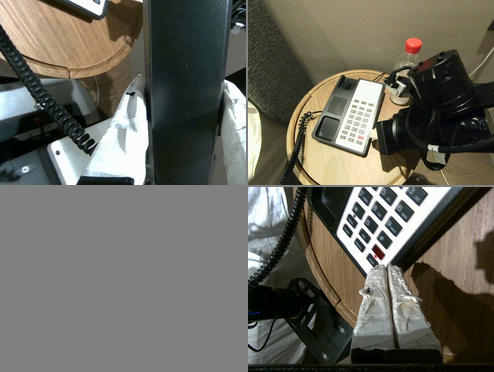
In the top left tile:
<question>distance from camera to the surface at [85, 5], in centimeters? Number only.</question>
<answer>34.6</answer>
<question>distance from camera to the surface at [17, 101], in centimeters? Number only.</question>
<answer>64.8</answer>
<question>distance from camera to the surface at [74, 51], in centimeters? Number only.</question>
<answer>37.2</answer>
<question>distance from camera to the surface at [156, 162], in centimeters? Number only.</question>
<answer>13.9</answer>
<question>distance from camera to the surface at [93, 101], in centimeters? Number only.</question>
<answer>84.8</answer>
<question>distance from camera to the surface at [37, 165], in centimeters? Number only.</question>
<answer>46.1</answer>
